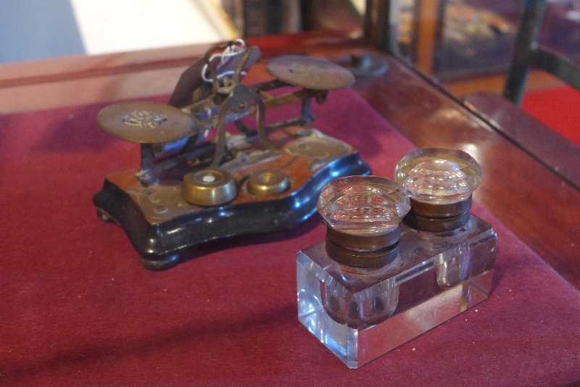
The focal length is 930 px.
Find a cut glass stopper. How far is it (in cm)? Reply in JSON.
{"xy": [363, 204], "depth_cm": 51.8}
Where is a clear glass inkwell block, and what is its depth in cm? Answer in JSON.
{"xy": [386, 270], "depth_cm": 50.5}
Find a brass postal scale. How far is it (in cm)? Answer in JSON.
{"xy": [219, 159], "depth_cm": 61.4}
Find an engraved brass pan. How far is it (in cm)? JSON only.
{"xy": [146, 122], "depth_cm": 57.1}
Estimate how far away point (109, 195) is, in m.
0.616
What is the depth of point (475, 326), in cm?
53.8
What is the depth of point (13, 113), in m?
0.771
